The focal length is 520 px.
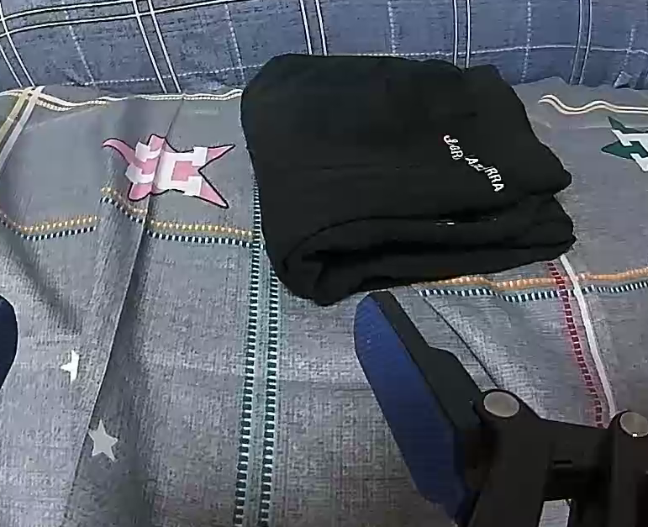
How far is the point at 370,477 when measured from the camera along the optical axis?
20.5 centimetres

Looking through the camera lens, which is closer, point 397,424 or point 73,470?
point 397,424

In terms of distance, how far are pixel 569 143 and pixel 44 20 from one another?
1.636ft

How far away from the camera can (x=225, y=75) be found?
48.2 centimetres

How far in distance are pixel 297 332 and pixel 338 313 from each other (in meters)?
0.024

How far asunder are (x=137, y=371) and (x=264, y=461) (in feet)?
0.244

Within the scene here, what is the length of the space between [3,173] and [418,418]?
353mm

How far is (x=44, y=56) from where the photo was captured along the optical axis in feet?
1.430

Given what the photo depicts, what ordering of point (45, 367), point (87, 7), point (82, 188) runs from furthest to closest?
point (87, 7)
point (82, 188)
point (45, 367)

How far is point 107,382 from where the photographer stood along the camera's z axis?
0.220 meters

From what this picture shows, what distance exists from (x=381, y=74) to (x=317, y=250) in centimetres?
16.0

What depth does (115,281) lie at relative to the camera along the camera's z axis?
0.847 feet

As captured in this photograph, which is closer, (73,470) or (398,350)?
(398,350)

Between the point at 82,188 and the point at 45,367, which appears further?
the point at 82,188

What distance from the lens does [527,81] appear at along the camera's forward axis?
1.713ft

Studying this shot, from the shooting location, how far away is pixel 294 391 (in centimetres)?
23.2

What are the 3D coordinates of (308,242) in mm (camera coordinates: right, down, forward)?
(-8, -10, 244)

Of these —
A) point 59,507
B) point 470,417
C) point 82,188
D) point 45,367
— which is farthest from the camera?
point 82,188

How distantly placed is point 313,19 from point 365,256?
0.300 metres

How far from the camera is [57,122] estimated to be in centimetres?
39.1

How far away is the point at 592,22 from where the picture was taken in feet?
1.591

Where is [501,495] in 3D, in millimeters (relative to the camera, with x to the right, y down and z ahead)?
(27, 34, 67)

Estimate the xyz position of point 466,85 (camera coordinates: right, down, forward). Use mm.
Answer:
(103, -116, 335)
